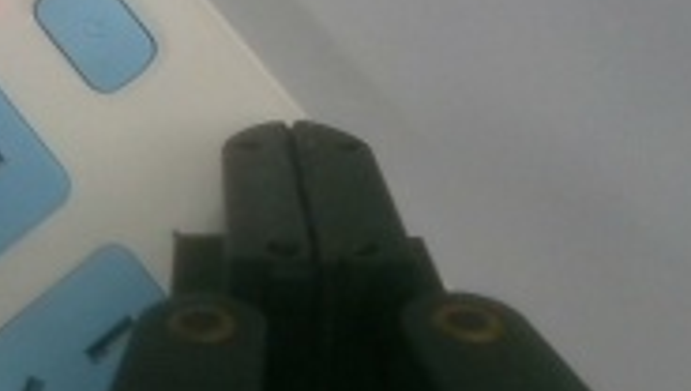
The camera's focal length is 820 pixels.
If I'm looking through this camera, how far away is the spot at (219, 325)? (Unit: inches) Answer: Approx. 2.8 inches.
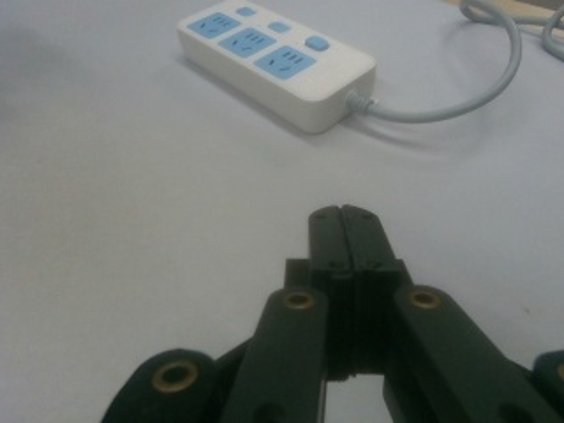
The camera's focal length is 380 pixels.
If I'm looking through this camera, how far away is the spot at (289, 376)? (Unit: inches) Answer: Approx. 2.1 inches.
